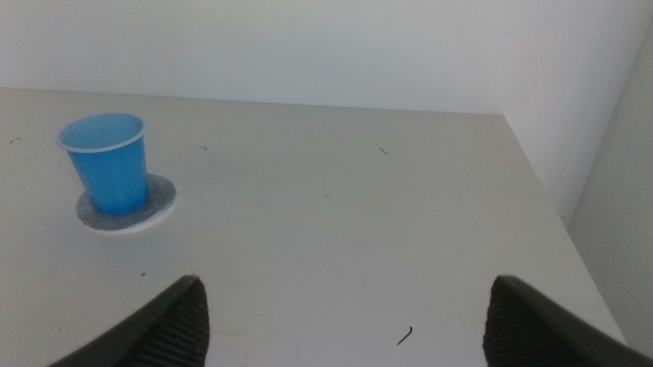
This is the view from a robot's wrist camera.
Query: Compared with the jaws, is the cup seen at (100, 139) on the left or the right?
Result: left
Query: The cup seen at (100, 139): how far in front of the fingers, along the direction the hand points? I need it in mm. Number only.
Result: 296
